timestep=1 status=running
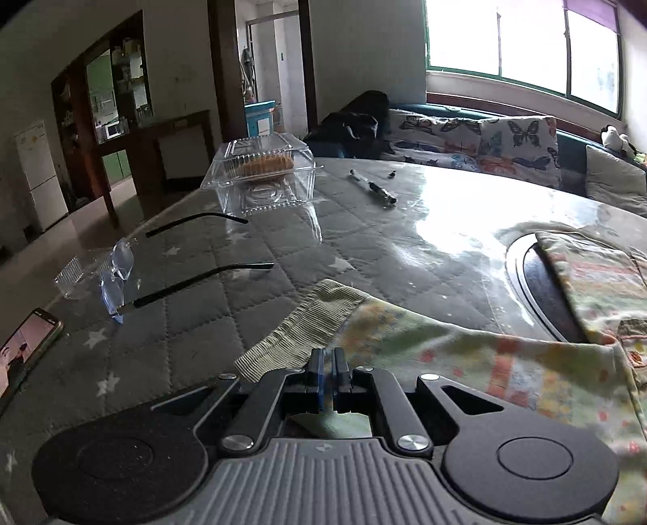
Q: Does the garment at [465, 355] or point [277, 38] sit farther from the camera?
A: Point [277, 38]
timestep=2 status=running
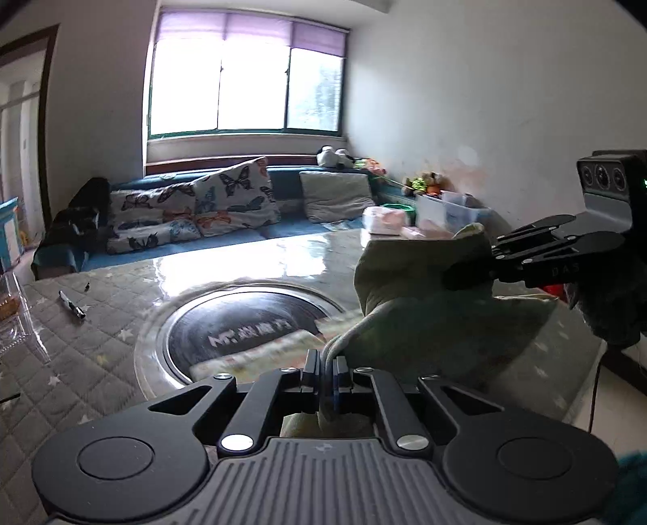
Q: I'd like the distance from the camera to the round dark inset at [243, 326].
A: Roughly 40.3 cm
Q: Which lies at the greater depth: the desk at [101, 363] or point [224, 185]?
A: Point [224, 185]
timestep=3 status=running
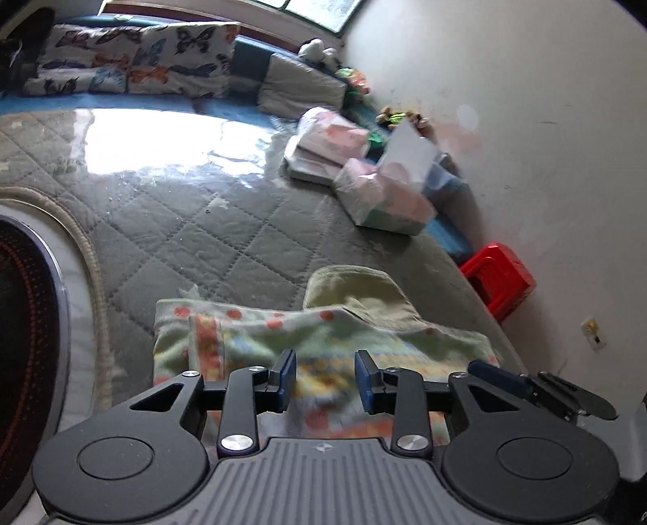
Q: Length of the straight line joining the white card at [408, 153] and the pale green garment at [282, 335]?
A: Roughly 31.4 cm
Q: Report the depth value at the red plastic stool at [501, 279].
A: Roughly 118.3 cm
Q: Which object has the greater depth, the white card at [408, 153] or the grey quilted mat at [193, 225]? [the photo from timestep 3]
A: The white card
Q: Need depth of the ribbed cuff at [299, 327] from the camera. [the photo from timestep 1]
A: Roughly 19.6 cm
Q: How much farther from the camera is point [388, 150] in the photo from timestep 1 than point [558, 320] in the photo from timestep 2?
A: 115.7 cm
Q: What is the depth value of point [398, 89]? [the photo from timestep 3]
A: Roughly 186.1 cm
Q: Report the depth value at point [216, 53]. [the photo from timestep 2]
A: Roughly 209.9 cm
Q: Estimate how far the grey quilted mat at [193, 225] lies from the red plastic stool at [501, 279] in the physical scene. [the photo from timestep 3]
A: Roughly 130.7 cm
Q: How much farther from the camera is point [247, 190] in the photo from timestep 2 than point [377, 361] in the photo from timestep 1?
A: 176.9 cm
